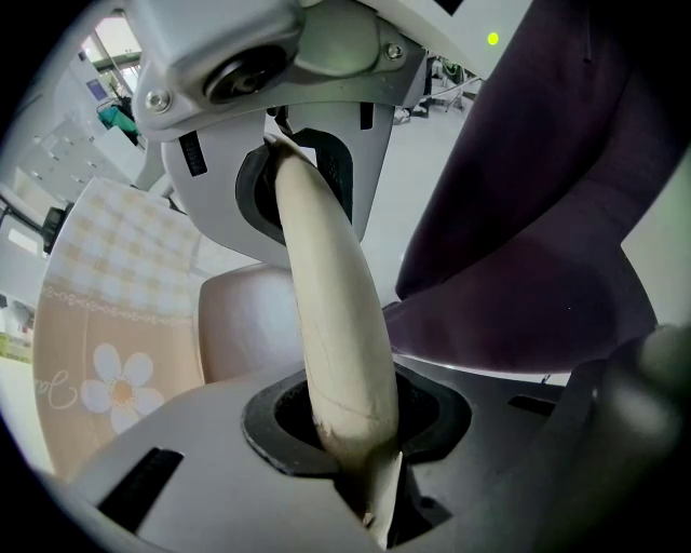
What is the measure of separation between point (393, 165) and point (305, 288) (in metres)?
1.242

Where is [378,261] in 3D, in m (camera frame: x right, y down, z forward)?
(0.158, -0.073, 0.861)

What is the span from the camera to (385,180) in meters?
0.962

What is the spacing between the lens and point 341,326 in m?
0.057

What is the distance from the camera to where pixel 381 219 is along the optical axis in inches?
35.79

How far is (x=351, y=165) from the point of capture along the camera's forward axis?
7.3cm

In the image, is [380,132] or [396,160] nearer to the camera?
[380,132]

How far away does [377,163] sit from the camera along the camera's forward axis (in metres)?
0.077

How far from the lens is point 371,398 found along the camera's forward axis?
0.053 metres

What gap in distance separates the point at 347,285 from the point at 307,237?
0.026 meters

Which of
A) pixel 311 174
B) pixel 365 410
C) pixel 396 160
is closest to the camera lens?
pixel 365 410

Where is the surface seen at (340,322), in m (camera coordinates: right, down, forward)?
(-0.003, 0.017, 0.057)

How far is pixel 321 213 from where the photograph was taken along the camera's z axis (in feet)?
0.225

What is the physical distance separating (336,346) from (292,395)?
35 mm

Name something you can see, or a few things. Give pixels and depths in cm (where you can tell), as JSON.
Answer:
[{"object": "seat", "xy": [242, 323]}, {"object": "rail", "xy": [334, 270], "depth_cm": 6.3}]

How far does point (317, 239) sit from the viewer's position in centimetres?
6.5

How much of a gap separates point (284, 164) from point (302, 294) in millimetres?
68

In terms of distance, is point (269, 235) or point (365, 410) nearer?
point (365, 410)
